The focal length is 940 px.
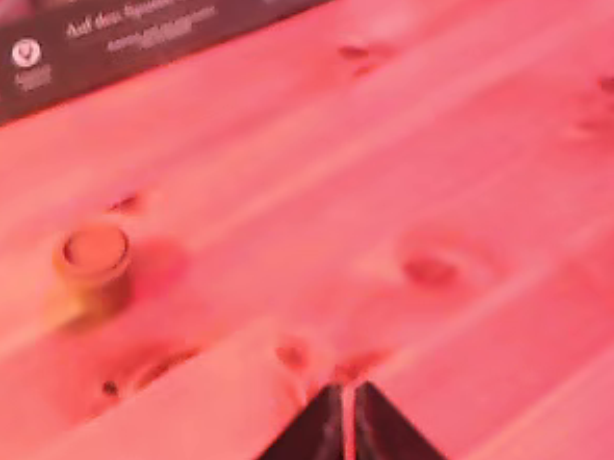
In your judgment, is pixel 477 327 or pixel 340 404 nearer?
pixel 340 404

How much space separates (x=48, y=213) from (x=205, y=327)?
99mm

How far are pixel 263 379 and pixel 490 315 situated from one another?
0.300 feet

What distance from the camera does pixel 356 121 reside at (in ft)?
1.46

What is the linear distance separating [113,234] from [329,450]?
268 millimetres

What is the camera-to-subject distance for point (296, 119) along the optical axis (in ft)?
1.47

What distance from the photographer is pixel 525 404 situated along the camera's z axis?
337 millimetres

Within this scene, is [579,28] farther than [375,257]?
Yes

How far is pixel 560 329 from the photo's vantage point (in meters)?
0.36

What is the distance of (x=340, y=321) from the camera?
1.201ft

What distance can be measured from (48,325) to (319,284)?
4.26 inches

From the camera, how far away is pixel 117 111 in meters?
0.46

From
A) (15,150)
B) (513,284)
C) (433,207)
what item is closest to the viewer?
(513,284)

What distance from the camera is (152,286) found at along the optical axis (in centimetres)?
38.3

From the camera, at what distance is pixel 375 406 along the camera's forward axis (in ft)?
0.39

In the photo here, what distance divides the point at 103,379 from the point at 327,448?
0.26 metres

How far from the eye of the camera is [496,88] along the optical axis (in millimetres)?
456

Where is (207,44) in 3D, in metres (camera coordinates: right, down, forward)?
(-0.052, -0.097, 0.486)

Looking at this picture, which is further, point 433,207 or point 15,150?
point 15,150

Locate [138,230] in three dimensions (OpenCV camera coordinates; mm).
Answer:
(-73, 0, 405)

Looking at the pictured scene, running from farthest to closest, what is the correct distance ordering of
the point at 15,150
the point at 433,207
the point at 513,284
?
the point at 15,150, the point at 433,207, the point at 513,284

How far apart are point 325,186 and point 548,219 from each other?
97 mm

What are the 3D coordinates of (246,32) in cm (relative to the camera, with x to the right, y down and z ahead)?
(-3.2, -10.5, 49.4)
